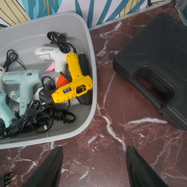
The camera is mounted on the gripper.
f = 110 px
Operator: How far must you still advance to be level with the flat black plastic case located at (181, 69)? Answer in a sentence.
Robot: In the pointing direction, the distance still to close between the jaws and the flat black plastic case located at (181, 69) is 0.173 m.
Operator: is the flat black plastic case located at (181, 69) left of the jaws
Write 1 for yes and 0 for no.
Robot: 0
